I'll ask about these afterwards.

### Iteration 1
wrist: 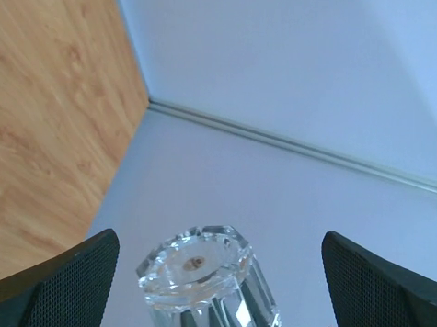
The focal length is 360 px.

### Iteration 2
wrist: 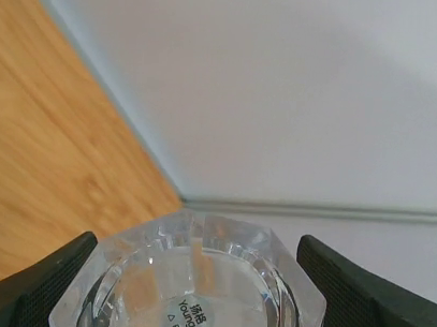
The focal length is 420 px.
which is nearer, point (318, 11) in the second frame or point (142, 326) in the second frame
point (142, 326) in the second frame
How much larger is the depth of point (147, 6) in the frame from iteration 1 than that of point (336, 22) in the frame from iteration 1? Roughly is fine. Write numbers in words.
eleven centimetres
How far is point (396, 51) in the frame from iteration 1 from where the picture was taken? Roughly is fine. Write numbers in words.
sixty-three centimetres
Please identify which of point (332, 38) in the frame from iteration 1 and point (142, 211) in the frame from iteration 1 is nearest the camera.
point (332, 38) in the frame from iteration 1
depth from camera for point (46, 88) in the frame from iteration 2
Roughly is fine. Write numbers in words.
fifty-nine centimetres
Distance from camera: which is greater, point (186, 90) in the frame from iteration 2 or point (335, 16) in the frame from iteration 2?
point (186, 90) in the frame from iteration 2
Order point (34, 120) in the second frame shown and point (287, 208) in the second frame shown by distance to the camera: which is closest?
point (34, 120) in the second frame shown
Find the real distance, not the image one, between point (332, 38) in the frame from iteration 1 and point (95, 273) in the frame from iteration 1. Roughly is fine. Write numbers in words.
sixty-four centimetres
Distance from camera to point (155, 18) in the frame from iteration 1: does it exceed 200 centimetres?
no
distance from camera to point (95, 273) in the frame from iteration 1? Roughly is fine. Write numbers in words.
twelve centimetres
